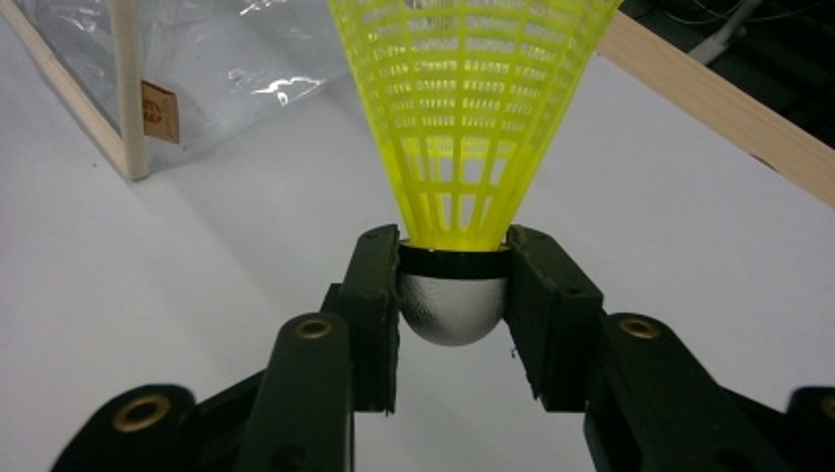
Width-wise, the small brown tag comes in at 1.8 centimeters.
